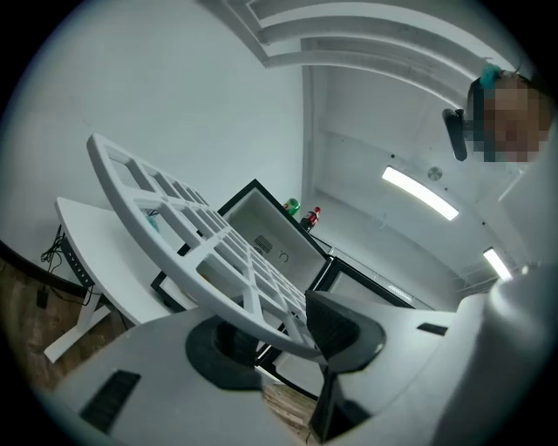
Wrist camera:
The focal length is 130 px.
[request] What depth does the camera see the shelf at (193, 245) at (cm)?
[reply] Close to 7.3 centimeters.
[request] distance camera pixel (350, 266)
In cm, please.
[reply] 42.5 centimeters or so.
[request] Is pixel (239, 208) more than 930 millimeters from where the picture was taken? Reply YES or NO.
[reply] NO
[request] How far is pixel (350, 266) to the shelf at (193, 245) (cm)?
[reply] Roughly 48.5 centimeters in a straight line.
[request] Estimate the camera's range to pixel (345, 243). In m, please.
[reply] I'd say 2.605 meters.
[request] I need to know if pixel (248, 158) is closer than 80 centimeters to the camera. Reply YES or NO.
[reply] NO
